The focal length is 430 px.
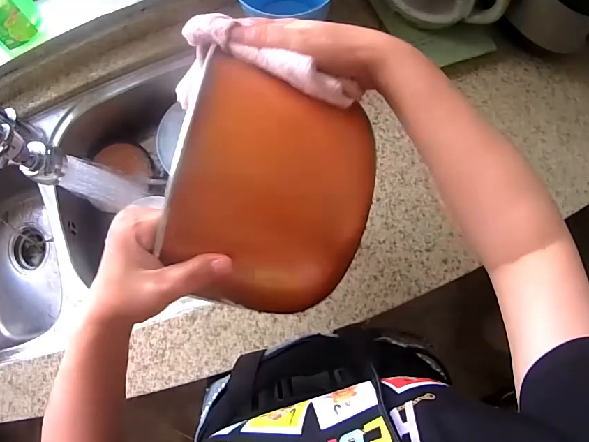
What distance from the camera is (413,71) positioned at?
0.298 m

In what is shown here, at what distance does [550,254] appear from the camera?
277 millimetres

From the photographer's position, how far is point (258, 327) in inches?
23.95

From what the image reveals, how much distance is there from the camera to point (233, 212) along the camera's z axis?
0.288m

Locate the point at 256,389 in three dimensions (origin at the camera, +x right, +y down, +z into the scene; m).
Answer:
(-0.036, 0.174, 0.419)

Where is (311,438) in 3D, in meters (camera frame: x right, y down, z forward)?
(0.014, 0.150, 0.271)

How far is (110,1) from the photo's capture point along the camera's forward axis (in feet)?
1.948

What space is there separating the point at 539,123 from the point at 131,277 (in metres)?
0.707

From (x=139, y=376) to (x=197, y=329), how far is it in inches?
4.67

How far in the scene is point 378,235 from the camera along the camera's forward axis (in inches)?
24.79

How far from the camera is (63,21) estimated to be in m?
0.604

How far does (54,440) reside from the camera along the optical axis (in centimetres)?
30.8

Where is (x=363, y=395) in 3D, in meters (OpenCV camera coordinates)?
(0.050, 0.126, 0.290)

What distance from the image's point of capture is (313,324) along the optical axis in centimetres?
61.0

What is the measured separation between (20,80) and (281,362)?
667 millimetres

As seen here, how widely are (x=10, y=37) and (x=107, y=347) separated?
1.927ft
